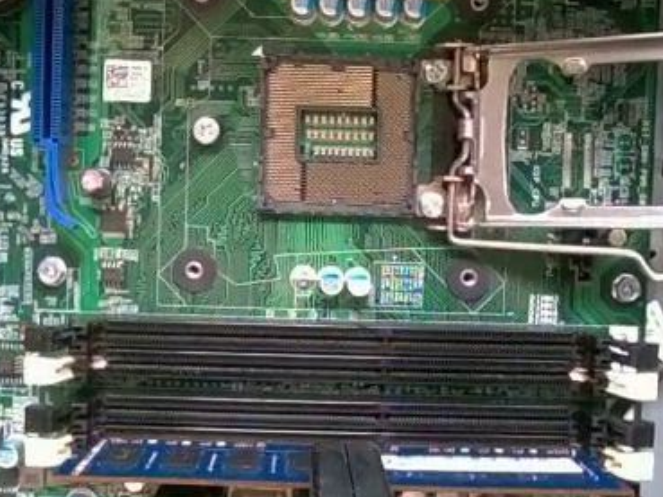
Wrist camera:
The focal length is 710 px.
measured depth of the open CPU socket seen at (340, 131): 193 mm
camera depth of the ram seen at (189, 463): 178 mm
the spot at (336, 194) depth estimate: 192 mm
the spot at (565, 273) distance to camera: 198 mm
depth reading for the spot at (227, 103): 192 mm
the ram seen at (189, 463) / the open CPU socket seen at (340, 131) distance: 95 mm
